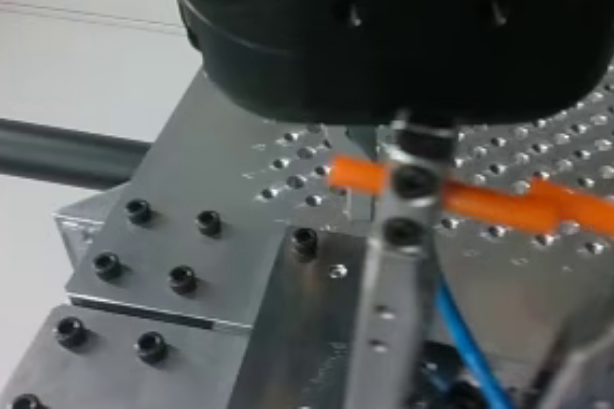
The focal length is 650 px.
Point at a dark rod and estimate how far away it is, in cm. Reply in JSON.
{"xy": [74, 158], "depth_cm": 34.8}
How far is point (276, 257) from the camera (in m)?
0.259
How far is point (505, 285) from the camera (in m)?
0.259
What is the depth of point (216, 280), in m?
0.255
